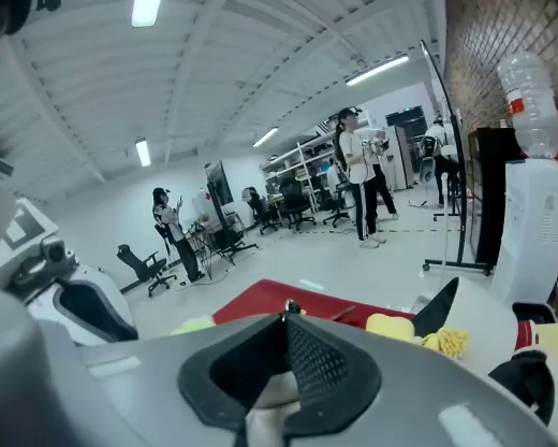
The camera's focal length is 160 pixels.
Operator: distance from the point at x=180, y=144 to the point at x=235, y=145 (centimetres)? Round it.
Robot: around 168 cm
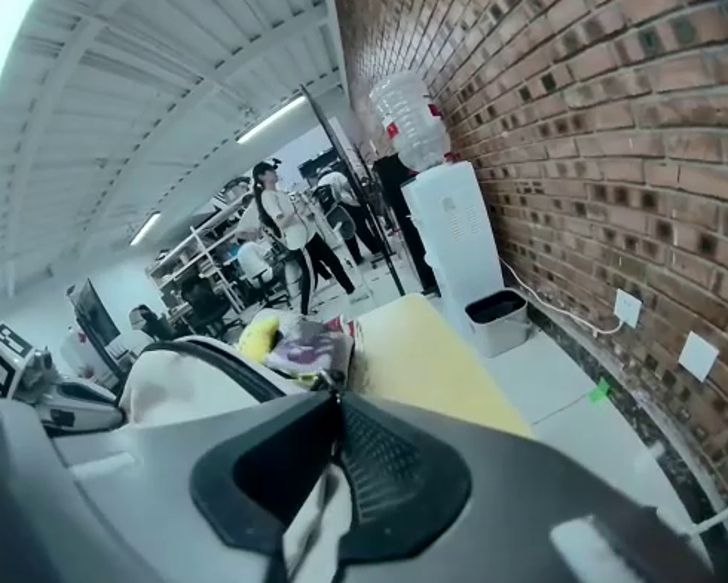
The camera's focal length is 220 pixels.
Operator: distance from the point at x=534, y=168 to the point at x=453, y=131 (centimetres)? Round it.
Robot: around 54 cm
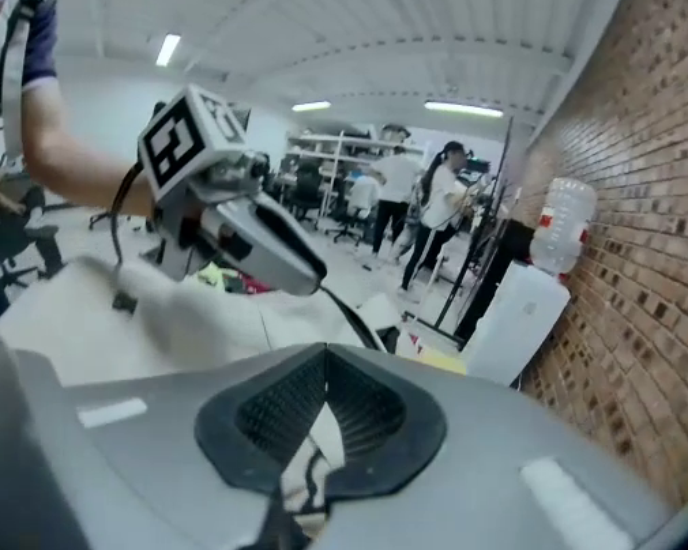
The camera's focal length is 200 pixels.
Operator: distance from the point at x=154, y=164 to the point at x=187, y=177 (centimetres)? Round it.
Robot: around 3 cm
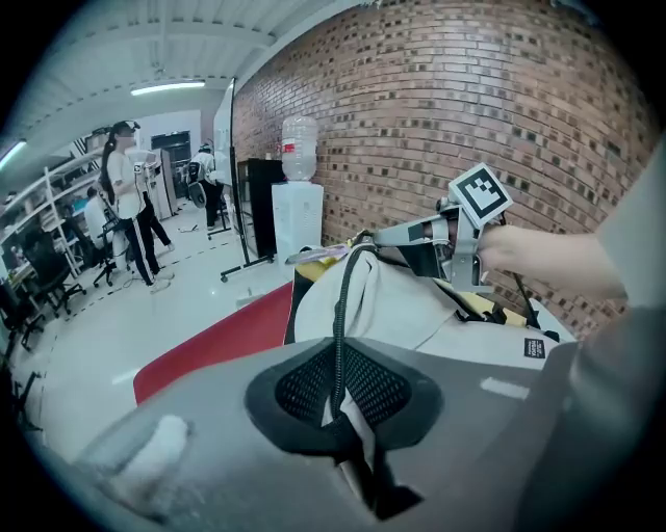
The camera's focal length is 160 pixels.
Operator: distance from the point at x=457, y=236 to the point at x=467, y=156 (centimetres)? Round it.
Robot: around 79 cm
